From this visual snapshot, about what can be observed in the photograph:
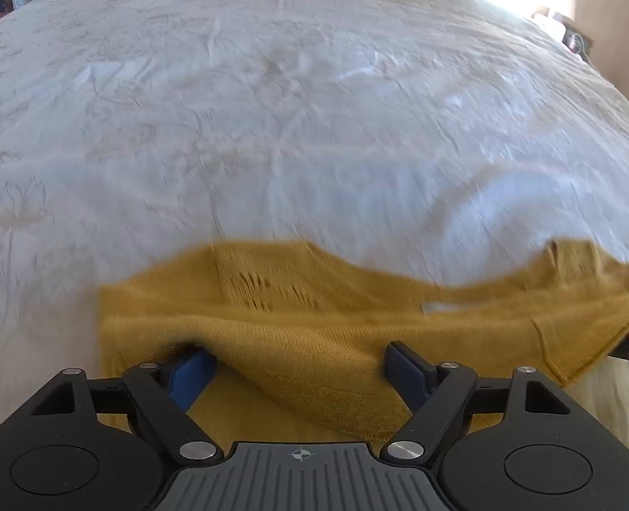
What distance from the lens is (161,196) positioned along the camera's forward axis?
0.20 metres

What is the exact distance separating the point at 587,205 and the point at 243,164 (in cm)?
32.8

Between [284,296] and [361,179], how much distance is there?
0.10 m

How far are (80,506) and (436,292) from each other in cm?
19.1

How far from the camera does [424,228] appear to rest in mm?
219

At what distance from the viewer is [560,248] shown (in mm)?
227

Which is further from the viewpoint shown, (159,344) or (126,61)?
(126,61)

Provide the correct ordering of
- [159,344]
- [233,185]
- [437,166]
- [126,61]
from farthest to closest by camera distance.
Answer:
[126,61] → [437,166] → [233,185] → [159,344]

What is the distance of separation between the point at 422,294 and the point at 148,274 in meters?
0.15

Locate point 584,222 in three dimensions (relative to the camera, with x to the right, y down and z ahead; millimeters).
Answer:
(255, -33, 260)

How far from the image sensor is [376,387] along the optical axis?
137 millimetres

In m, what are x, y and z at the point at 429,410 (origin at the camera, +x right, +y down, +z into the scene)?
(0.027, 0.036, 0.074)

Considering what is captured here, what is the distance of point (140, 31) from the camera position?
1.230ft

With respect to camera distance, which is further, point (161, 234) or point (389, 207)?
point (389, 207)

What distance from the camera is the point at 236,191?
8.26 inches

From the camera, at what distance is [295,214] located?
207 mm

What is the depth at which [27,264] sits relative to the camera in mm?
155

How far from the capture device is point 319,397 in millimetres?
139

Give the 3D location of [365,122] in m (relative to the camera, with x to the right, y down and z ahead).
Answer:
(0.043, -0.111, 0.276)

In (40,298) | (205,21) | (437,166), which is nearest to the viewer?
(40,298)

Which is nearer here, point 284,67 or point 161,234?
point 161,234

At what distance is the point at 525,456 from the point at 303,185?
0.19 m

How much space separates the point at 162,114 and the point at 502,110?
1.257ft
